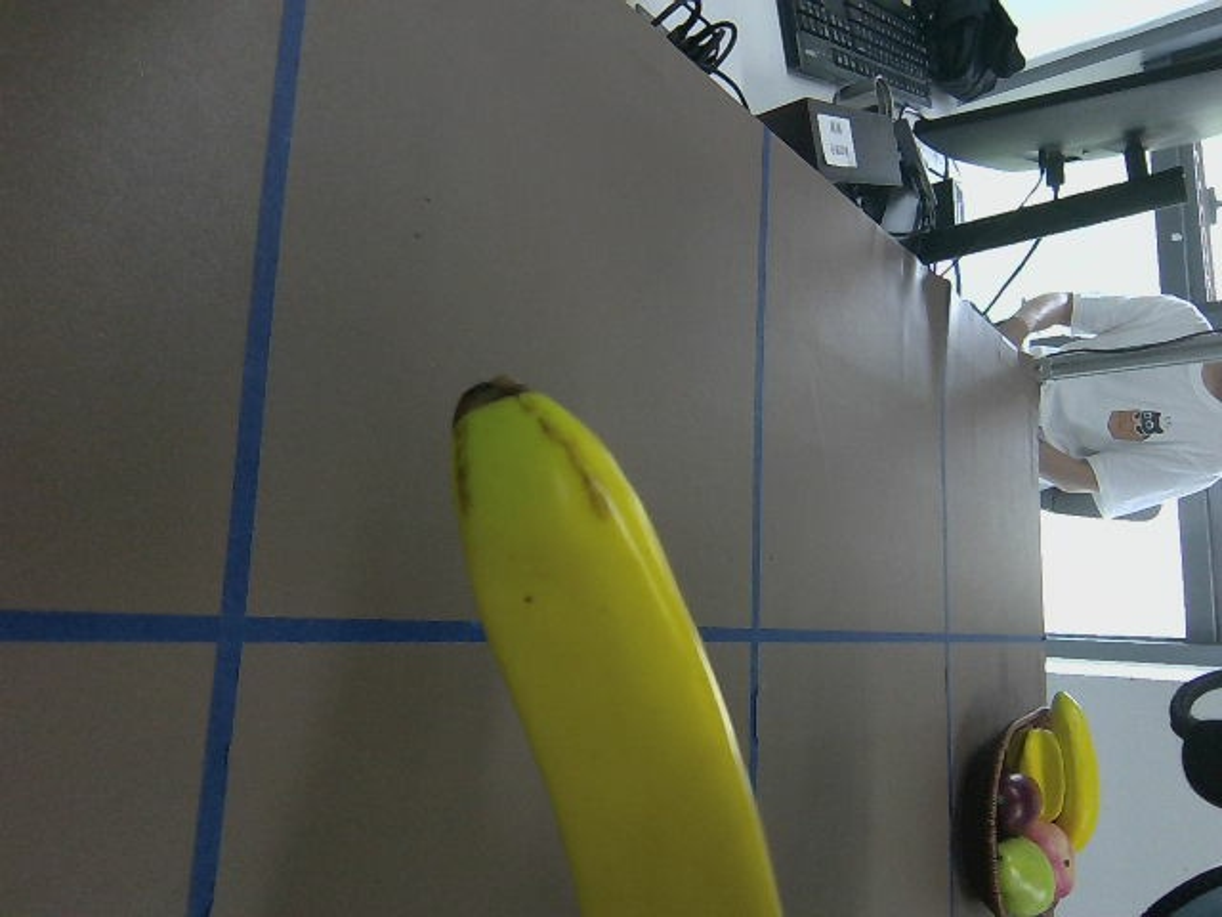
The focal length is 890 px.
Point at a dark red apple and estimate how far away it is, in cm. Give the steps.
Pixel: (1020, 801)
Edge pixels: (1019, 774), (1019, 833)
Size in the image = 833 - 774 = 59 px
True size ≈ 5.9 cm
Depth = focal length · true size / size in the image = 890 · 5.9 / 59 = 89.0 cm
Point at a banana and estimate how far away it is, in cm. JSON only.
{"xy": [592, 631], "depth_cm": 16.5}
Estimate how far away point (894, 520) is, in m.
0.85
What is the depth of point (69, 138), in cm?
30.6
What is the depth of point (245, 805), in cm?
33.8
